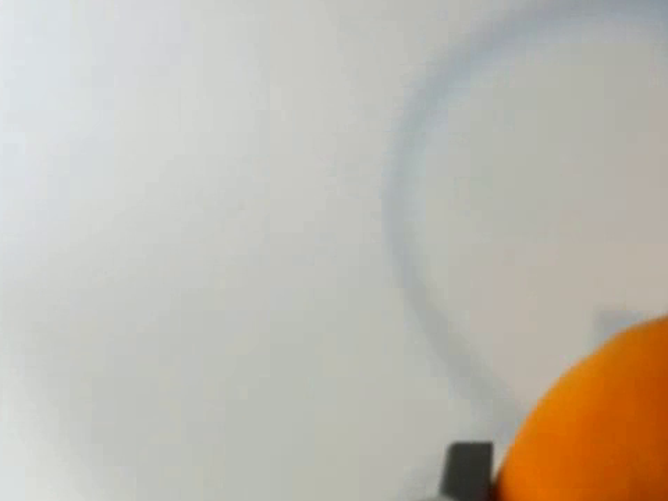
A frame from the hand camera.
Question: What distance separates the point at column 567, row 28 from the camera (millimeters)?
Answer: 233 millimeters

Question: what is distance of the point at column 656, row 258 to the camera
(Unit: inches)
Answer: 9.0 inches

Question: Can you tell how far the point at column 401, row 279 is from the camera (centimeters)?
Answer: 27.3 centimeters

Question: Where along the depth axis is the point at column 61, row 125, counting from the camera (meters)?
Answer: 0.344 meters

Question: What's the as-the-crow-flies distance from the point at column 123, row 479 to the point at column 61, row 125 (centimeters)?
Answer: 11.5 centimeters

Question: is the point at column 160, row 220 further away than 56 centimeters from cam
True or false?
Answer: false

